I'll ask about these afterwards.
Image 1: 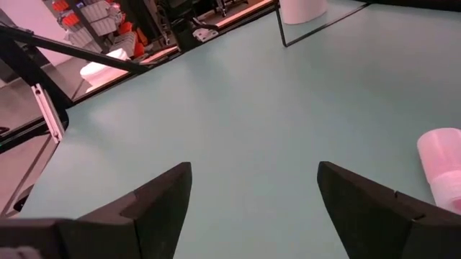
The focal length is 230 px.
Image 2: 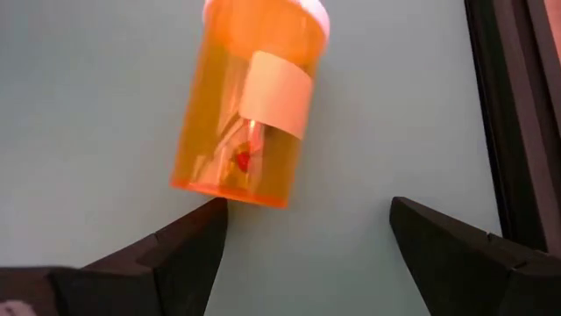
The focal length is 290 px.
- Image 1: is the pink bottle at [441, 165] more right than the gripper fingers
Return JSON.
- {"value": true}
